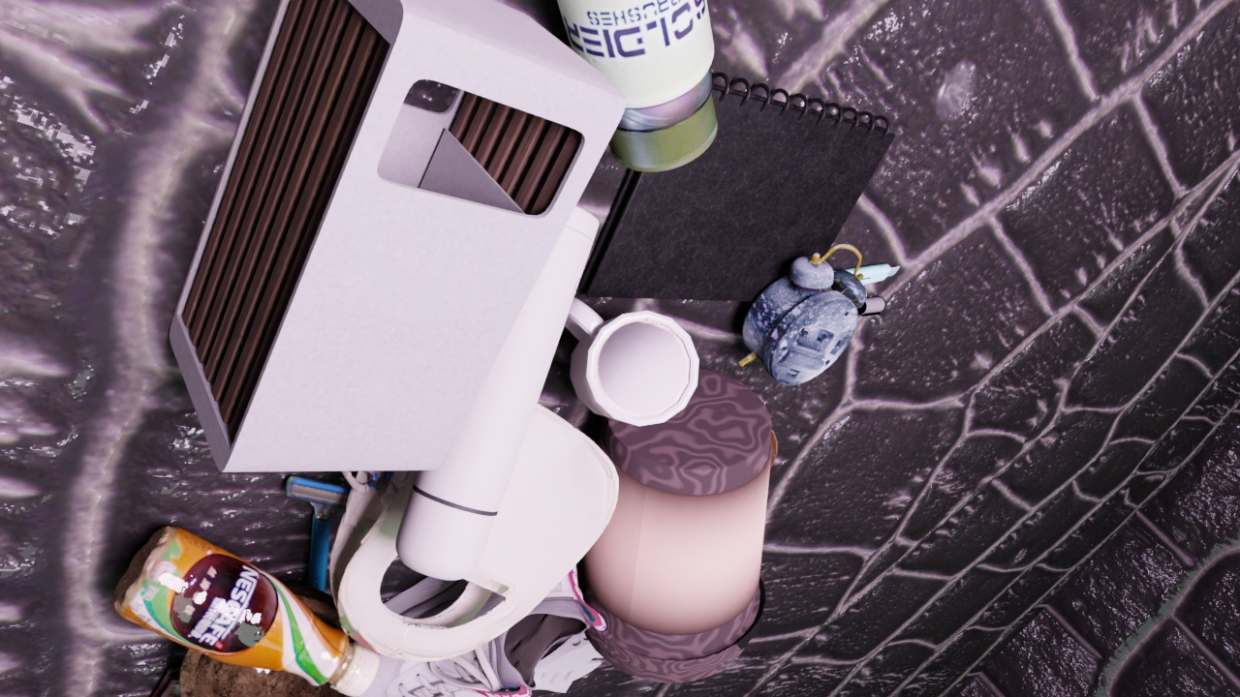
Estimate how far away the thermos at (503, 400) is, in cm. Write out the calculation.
Opposite edges: (579, 207), (423, 574)
True size parallel to the image plane ≈ 23.2 cm
Apparent size = sqrt((579 - 423)^2 + (574 - 207)^2) = 399 px
Focal length ≈ 890 px
Depth = focal length * true size / apparent size = 890 * 23.2 / 399 = 51.7 cm
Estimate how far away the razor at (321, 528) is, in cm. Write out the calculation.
Opposite edges: (331, 483), (311, 587)
True size parallel to the image plane ≈ 7.6 cm
Apparent size = sqrt((331 - 311)^2 + (587 - 483)^2) = 106 px
Depth = focal length * true size / apparent size = 890 * 7.6 / 106 = 63.8 cm
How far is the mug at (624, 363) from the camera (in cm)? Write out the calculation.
Opposite edges: (570, 363), (699, 363)
True size parallel to the image plane ≈ 8.9 cm
Apparent size = 699 - 570 = 129 px
Depth = focal length * true size / apparent size = 890 * 8.9 / 129 = 61.4 cm
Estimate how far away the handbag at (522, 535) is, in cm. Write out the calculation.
Opposite edges: (361, 644), (577, 428)
True size parallel to the image plane ≈ 21.5 cm
Apparent size = sqrt((577 - 361)^2 + (644 - 428)^2) = 305 px
Depth = focal length * true size / apparent size = 890 * 21.5 / 305 = 62.7 cm
